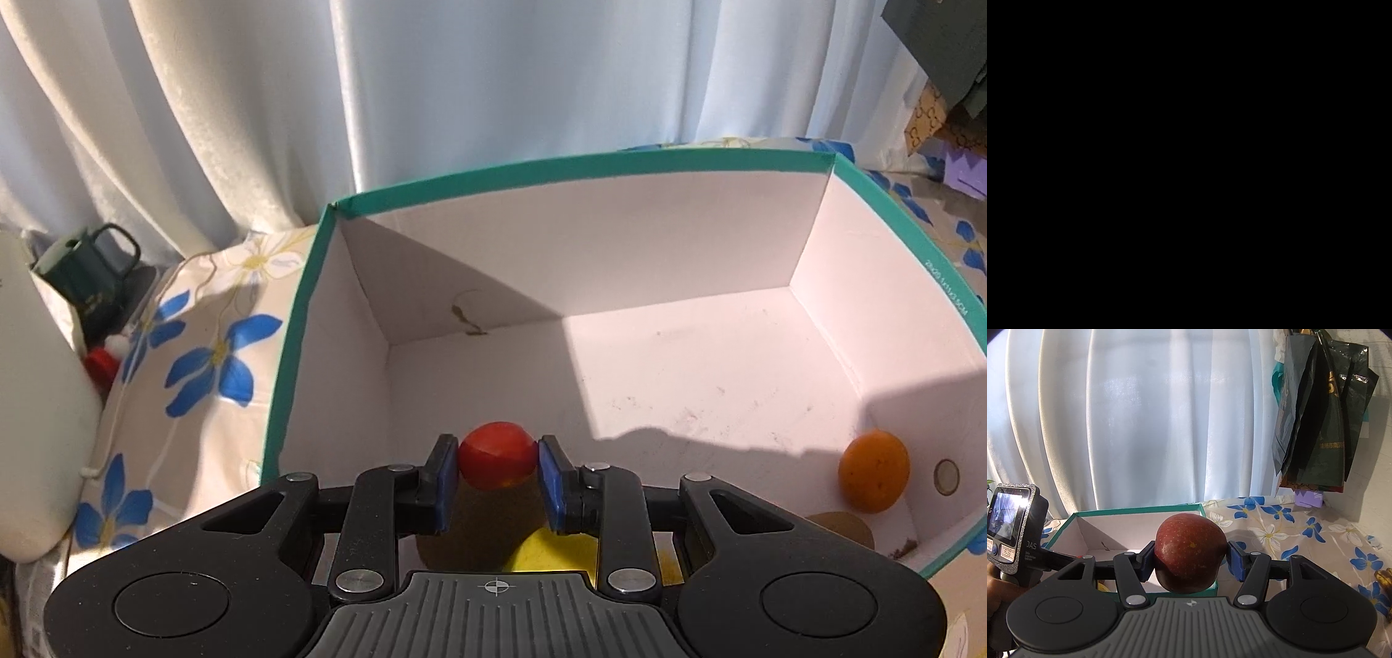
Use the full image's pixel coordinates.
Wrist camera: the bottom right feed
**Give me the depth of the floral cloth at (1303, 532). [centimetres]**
42.0 centimetres.

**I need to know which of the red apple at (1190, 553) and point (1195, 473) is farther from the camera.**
Point (1195, 473).

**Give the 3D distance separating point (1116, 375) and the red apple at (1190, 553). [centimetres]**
49.2 centimetres.

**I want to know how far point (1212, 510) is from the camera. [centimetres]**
54.6 centimetres.

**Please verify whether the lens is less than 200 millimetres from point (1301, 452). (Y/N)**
N.

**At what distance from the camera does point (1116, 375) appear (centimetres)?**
38.5 centimetres.

